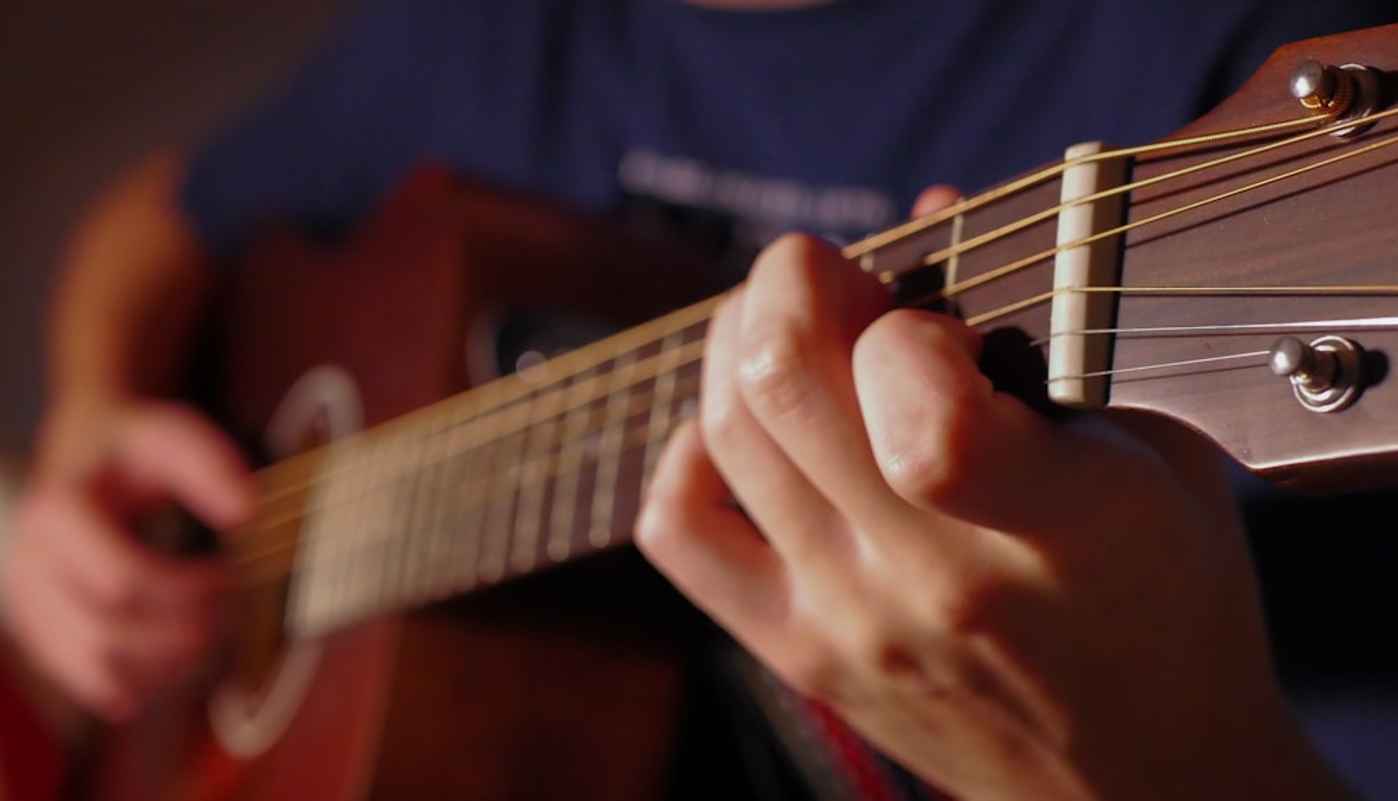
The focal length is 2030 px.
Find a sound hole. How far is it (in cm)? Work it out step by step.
Location: (264, 600)
Edges: (242, 756), (326, 365)
Size in the image = √((326 − 242)² + (756 − 365)²) = 400 px
Actual size ≈ 12.6 cm
Depth = focal length × actual size / size in the image = 2030 × 12.6 / 400 = 63.9 cm
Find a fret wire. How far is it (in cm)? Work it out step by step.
Location: (534, 480)
Edges: (520, 571), (547, 393)
Size in the image = √((547 − 520)² + (571 − 393)²) = 180 px
Actual size ≈ 4.6 cm
Depth = focal length × actual size / size in the image = 2030 × 4.6 / 180 = 51.9 cm
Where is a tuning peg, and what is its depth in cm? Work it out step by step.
Location: (1337, 91)
Edges: (1291, 78), (1379, 102)
Size in the image = √((1379 − 1291)² + (102 − 78)²) = 91 px
Actual size ≈ 1.6 cm
Depth = focal length × actual size / size in the image = 2030 × 1.6 / 91 = 35.7 cm
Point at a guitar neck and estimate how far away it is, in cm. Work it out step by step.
Location: (495, 477)
Edges: (294, 599), (696, 368)
Size in the image = √((696 − 294)² + (599 − 368)²) = 464 px
Actual size ≈ 12.1 cm
Depth = focal length × actual size / size in the image = 2030 × 12.1 / 464 = 52.9 cm
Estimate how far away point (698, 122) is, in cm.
61.5
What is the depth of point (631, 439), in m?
0.481
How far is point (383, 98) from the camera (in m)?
0.727
